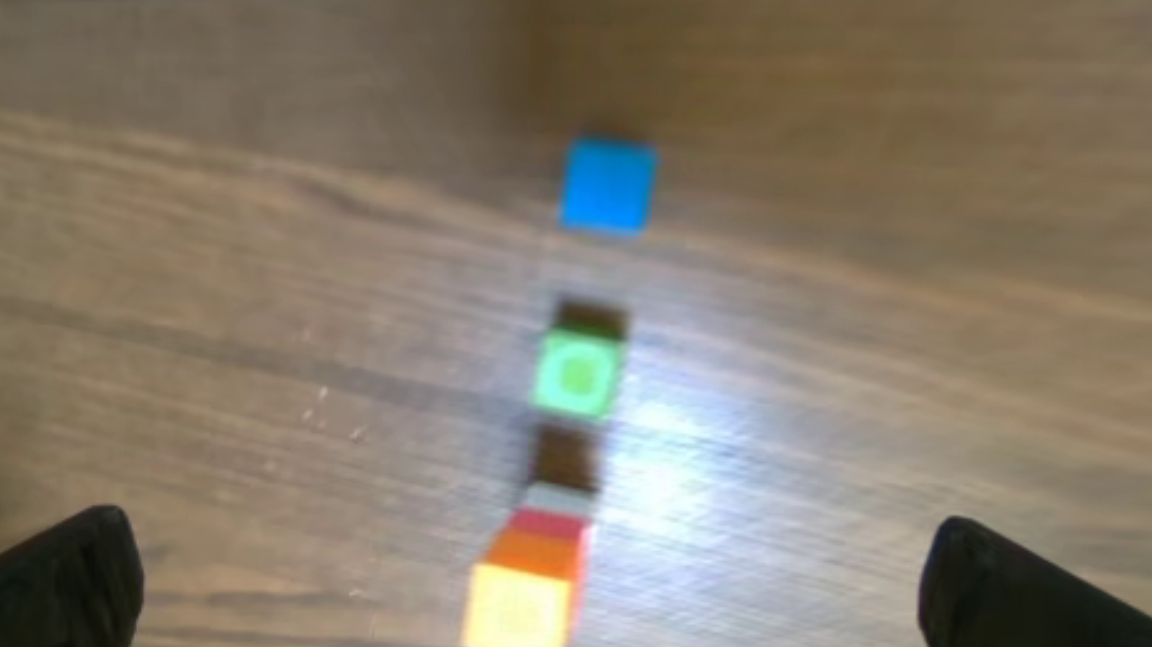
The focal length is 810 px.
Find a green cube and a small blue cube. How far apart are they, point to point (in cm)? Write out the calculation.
Green cube: pixel (580, 360), depth ~ 26.3 cm
Small blue cube: pixel (603, 199), depth ~ 25.9 cm
Gap across the image ~ 5.2 cm
Depth gap = 26.3 - 25.9 = 0.4 cm
Straight-line distance = sqrt(gap across the image**2 + depth gap**2) = sqrt(5.2**2 + 0.4**2) = 5.2 cm
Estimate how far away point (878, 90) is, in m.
0.266
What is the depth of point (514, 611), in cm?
22.7
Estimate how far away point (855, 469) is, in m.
0.277
